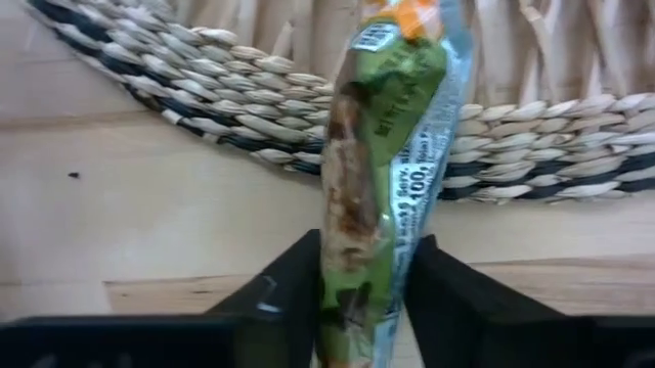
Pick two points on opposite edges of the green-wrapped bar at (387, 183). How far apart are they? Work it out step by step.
Physical size ≈ 2.7 cm
Opposite edges: (321, 165), (436, 196)
Apparent size = √((436 − 321)² + (196 − 165)²) = 119 px
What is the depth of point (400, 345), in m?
0.116
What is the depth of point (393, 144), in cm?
6.5
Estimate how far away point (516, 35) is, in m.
0.085
